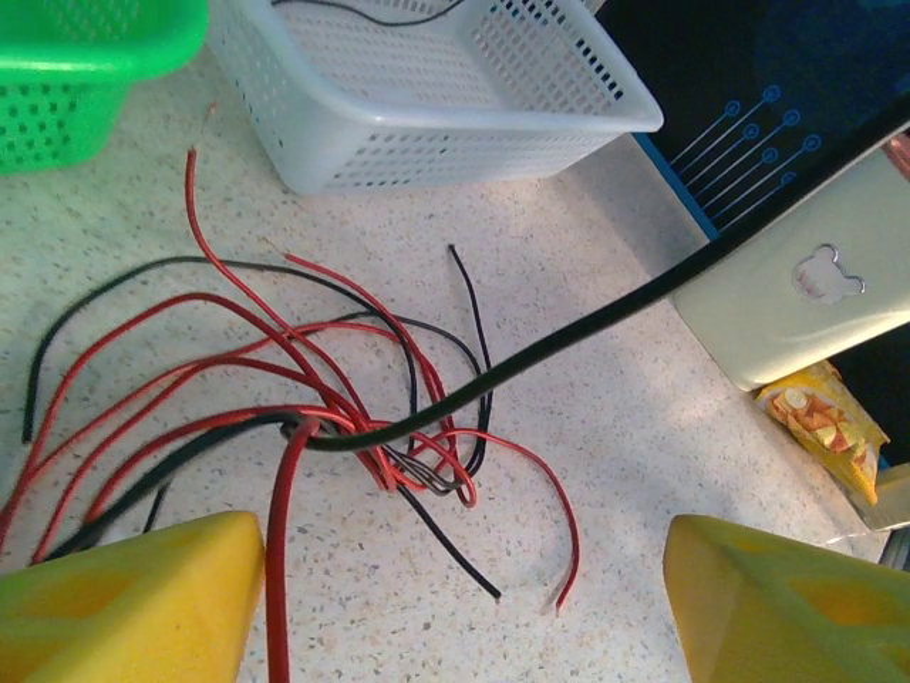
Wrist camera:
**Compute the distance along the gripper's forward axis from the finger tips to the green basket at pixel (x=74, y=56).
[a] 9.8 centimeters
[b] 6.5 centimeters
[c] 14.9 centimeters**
[c]

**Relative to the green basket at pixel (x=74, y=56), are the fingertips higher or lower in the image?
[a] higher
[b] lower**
[b]

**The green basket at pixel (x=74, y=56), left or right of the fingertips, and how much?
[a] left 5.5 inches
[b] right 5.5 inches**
[a]

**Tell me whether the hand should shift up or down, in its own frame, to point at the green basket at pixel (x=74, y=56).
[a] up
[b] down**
[a]

